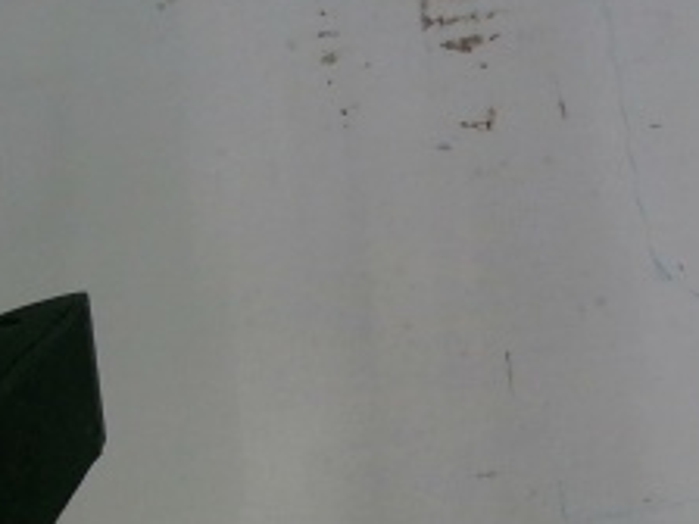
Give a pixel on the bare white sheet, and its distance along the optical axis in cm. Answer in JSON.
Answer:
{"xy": [347, 294], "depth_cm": 25.6}

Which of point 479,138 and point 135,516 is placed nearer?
point 135,516

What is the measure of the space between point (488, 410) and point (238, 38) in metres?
0.173

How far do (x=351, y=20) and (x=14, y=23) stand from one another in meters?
0.131

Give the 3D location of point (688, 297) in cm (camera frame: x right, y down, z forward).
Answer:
(13.3, 1.4, 26.4)

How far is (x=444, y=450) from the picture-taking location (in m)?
0.250

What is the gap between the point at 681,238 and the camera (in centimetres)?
26.7

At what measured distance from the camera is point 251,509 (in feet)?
0.797

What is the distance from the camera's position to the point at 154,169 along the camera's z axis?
10.19 inches

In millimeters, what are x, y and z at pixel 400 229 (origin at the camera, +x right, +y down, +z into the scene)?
(20, -12, 261)

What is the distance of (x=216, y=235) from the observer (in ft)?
0.842

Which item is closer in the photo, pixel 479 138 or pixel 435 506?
pixel 435 506

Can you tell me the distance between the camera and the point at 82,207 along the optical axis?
255 mm

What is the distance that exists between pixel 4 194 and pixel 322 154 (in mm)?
120

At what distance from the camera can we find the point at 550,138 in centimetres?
27.0

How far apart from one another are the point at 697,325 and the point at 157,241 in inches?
8.28

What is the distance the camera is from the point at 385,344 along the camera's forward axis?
0.835 feet
